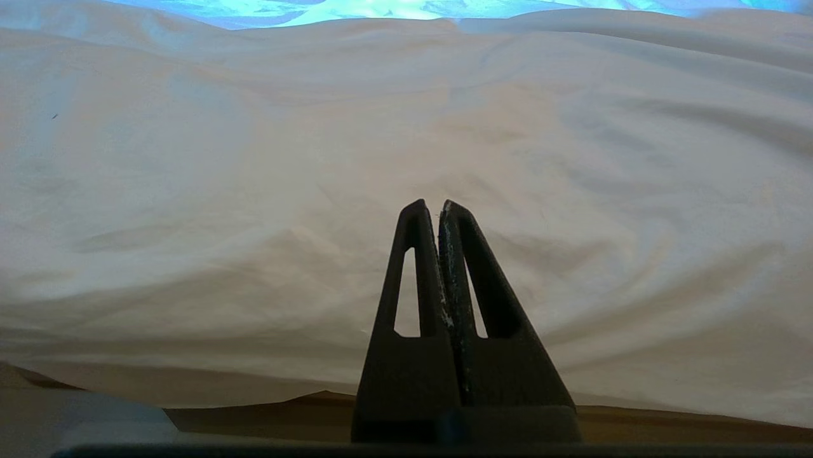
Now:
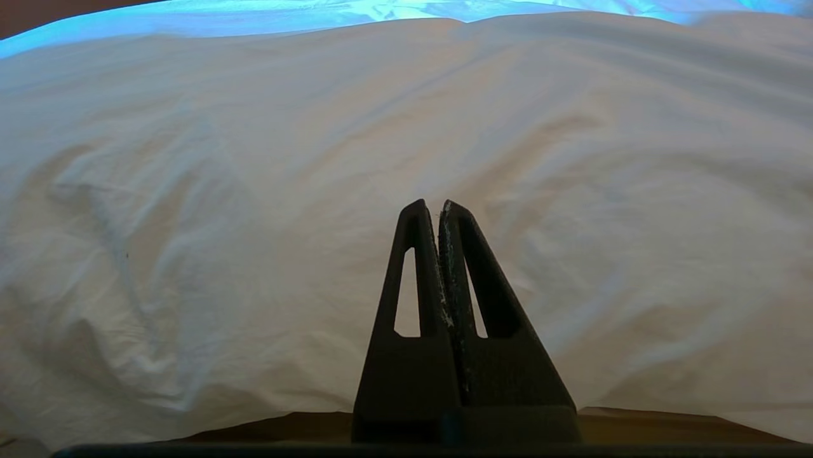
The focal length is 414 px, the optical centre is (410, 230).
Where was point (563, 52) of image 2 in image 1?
[561, 48]
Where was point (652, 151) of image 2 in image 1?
[650, 146]
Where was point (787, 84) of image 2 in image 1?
[786, 79]
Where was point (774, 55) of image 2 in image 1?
[773, 50]
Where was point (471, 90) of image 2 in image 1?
[469, 85]
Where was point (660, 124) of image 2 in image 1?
[658, 119]
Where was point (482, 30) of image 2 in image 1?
[480, 26]
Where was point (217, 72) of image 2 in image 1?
[214, 68]
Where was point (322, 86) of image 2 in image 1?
[320, 82]
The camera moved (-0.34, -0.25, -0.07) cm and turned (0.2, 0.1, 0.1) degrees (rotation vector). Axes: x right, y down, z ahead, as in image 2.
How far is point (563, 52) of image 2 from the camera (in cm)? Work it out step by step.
Same point in image 1: (561, 48)
Lens distortion: small
Without the rotation = (561, 48) rotated by (-0.2, -0.1, -0.1) degrees = (560, 50)
Parallax in x = 560 - 563 = -3 px, too small to triangulate
Depth: about 40.6 cm
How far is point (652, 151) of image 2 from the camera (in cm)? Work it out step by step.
Same point in image 1: (650, 146)
Lens distortion: small
Without the rotation = (650, 146) rotated by (-0.2, -0.1, -0.1) degrees = (649, 147)
Parallax in y = 147 - 151 = -4 px, too small to triangulate
Depth: about 31.7 cm
